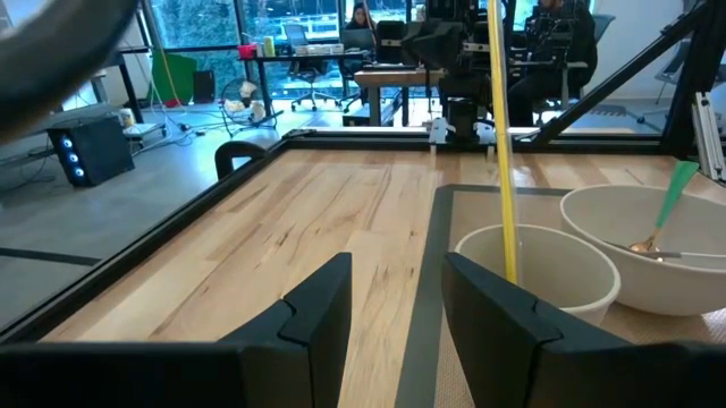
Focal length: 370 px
estimated depth of the surface at <684, 271> = 9.7 inches
depth margin the surface at <109, 144> over the surface at <294, 135> = 95.7 inches
distance from camera to the surface at <442, 382> = 10.2 inches
the surface at <507, 300> camera range = 2.9 inches
